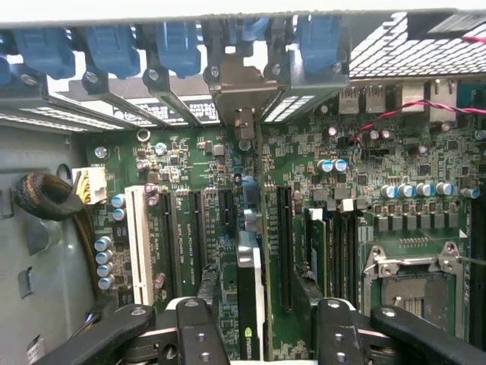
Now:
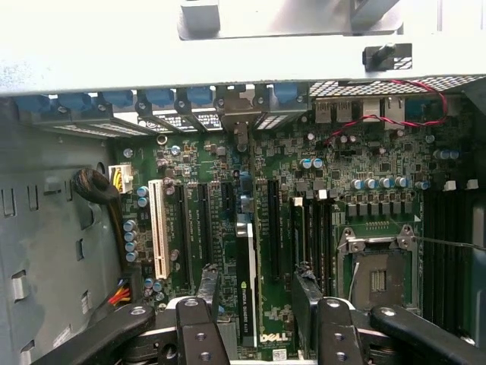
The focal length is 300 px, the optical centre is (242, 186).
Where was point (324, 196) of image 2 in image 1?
[350, 207]
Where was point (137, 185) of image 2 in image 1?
[112, 193]
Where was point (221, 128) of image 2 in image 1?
[218, 120]
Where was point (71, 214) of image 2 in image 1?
[12, 235]
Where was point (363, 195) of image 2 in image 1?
[396, 204]
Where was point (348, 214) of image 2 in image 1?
[377, 229]
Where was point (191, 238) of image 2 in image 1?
[181, 259]
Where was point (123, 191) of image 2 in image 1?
[91, 201]
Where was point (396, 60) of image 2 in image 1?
out of view
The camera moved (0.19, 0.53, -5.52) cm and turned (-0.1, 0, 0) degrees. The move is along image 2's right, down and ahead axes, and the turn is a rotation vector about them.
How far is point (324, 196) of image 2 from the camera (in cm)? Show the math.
Same point in image 1: (350, 207)
Lens distortion: small
Without the rotation = (350, 207) rotated by (0.1, 0, 0) degrees = (350, 206)
Parallax in x = 350 − 324 = 26 px
Pixels from centre = 350 − 242 = 108 px
Depth = (focal length × move right − pixels from centre × move ahead) ÷ parallax = (300 × 0.19 − 108 × (-5.52)) ÷ 26 = (57 − (-596.16)) ÷ 26 = 653.16 ÷ 26 = 25.1 cm
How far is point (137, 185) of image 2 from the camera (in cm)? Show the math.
Same point in image 1: (112, 193)
Lens distortion: small
Without the rotation = (112, 193) rotated by (0.1, 0, 0) degrees = (112, 192)
Parallax in x = 112 − 137 = -25 px
Pixels from centre = 112 − 242 = -130 px
Depth = (focal length × move right − pixels from centre × move ahead) ÷ parallax = (300 × 0.19 − (-130) × (-5.52)) ÷ (-25) = (57 − 717.6) ÷ (-25) = -660.6 ÷ (-25) = 26.4 cm
